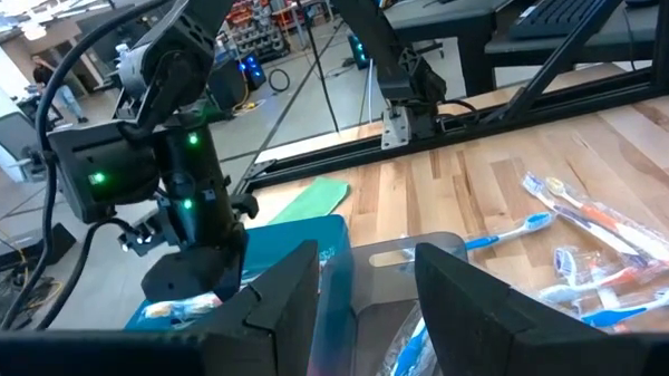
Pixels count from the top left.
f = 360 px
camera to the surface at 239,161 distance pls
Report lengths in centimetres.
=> 323.4 centimetres
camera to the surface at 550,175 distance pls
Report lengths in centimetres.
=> 48.5 centimetres
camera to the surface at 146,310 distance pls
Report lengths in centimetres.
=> 43.9 centimetres
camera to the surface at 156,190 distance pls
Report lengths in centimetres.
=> 32.4 centimetres
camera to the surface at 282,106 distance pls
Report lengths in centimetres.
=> 407.5 centimetres
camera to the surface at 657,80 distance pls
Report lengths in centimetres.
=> 54.0 centimetres
